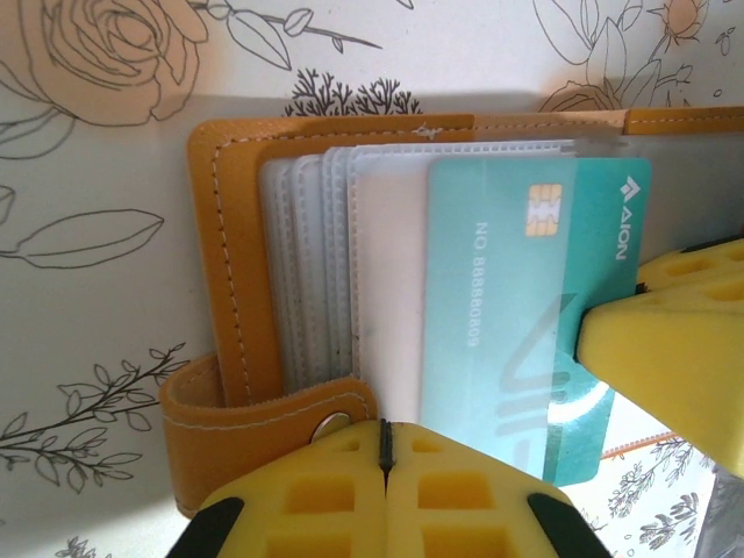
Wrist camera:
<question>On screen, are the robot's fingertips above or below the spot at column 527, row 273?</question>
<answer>below</answer>
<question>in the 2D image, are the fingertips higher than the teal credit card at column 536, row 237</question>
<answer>no</answer>
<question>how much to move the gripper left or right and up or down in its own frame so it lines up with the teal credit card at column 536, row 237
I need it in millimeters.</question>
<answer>32 mm right, 38 mm up</answer>
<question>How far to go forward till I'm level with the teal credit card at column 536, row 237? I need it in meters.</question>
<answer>roughly 0.020 m</answer>
